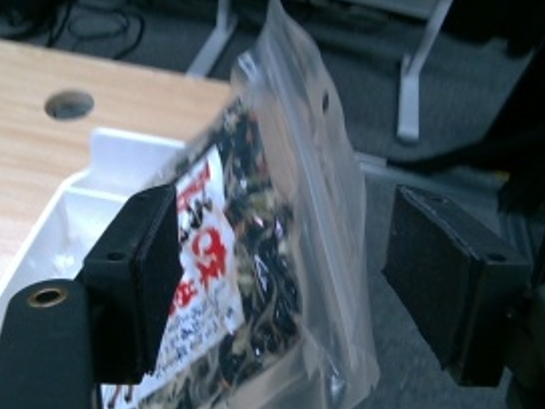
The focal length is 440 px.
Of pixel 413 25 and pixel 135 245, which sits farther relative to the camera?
pixel 413 25

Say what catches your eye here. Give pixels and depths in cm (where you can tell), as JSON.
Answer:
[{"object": "white tray", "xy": [113, 153], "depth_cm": 30.0}, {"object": "bag", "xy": [263, 263]}]

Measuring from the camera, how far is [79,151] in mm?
399

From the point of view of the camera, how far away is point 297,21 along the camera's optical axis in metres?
1.761

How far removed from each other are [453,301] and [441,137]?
1.455m

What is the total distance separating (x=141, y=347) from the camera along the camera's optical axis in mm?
74

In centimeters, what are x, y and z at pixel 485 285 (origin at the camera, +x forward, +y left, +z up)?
(7.3, -3.5, -1.3)

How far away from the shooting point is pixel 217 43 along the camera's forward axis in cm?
155.4

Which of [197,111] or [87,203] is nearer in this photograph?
[87,203]

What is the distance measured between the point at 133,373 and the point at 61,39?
1707 mm

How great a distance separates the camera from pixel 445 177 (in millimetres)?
1286

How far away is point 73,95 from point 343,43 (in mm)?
1436

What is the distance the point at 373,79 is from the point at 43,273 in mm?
1469

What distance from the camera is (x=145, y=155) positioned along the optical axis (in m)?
0.301

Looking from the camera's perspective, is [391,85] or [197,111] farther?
[391,85]

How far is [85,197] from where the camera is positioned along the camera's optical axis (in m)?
0.294

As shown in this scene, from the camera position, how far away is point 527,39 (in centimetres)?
175.0

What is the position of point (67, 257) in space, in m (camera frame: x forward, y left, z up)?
(0.311, 0.151, -0.039)
